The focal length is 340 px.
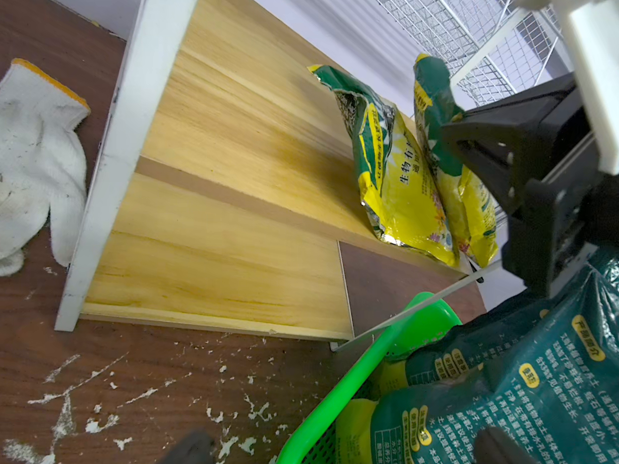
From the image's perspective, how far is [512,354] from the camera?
220 mm

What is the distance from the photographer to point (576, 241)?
142 mm

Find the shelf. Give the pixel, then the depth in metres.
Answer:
[244,129], 0.205 metres

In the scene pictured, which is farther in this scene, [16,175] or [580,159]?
[16,175]

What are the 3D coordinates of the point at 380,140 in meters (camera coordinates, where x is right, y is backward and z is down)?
(0.047, -0.221, -0.055)

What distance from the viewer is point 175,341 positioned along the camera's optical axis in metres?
0.326

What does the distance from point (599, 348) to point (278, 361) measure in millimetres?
293

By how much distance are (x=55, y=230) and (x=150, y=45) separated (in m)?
0.260

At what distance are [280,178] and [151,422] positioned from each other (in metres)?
0.225

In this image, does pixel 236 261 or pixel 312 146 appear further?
pixel 236 261

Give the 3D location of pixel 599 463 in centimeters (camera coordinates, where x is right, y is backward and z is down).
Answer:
(18.0, -18.6, 13.5)

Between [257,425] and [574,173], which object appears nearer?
[574,173]

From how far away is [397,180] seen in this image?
0.766ft

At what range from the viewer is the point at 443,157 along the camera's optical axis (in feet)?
0.752

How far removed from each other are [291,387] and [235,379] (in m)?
0.067

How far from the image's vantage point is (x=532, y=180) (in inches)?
5.25

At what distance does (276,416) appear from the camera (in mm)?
345

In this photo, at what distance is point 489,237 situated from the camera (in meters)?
0.282
